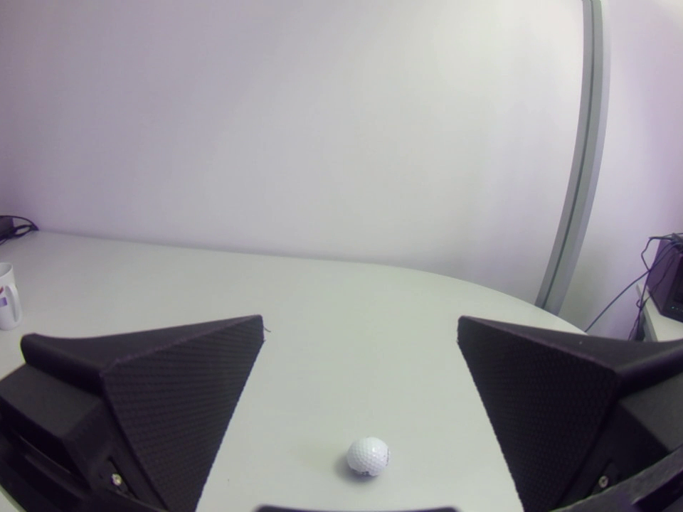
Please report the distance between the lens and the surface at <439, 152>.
745mm.
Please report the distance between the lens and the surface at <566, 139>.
732mm.
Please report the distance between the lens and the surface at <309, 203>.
780mm.
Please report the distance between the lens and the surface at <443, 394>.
399mm.
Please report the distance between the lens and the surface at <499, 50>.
643mm.
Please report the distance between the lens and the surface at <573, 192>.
569mm.
